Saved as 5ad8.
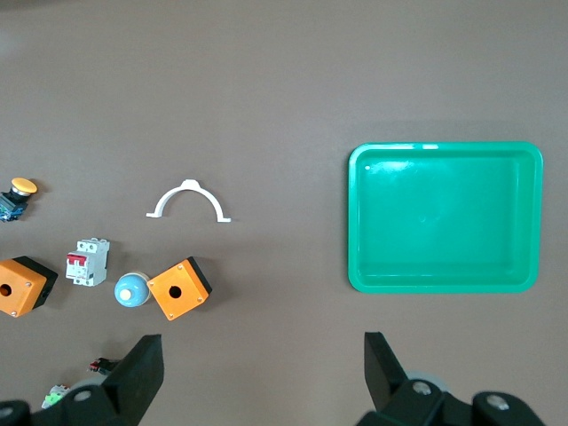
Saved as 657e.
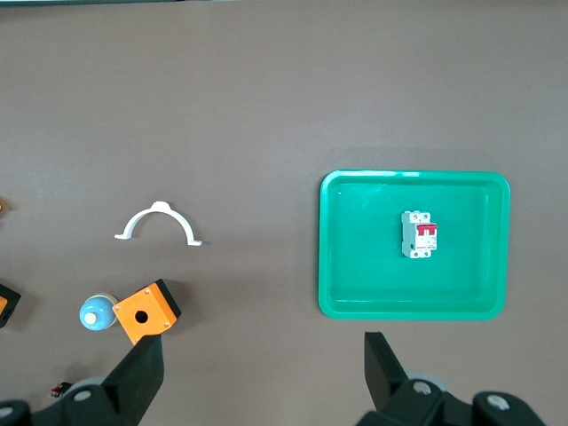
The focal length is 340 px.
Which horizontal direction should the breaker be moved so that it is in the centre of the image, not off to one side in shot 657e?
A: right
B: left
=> B
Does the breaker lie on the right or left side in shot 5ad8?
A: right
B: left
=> B
